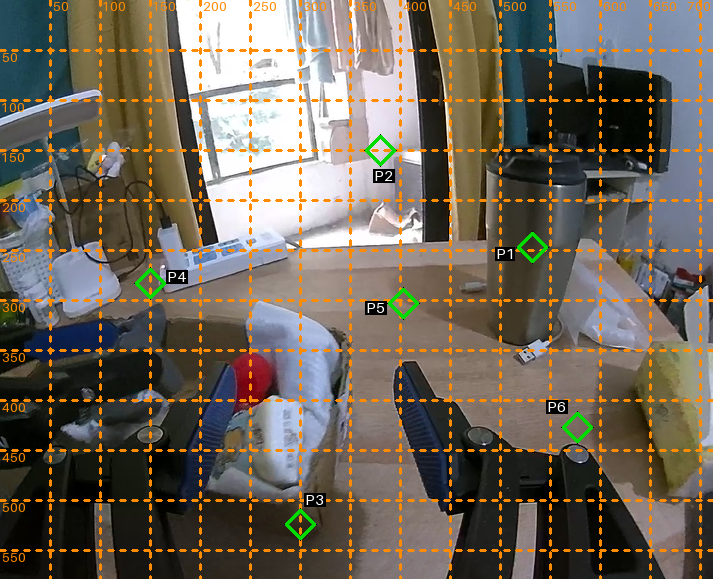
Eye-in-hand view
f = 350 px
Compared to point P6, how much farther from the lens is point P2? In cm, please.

228.4 cm

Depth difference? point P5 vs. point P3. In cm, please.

22.7 cm

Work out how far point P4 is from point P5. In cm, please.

37.3 cm

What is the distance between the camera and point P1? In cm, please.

24.4 cm

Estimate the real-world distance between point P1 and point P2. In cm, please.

246.8 cm

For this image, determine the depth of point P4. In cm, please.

46.0 cm

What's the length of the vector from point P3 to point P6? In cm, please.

20.4 cm

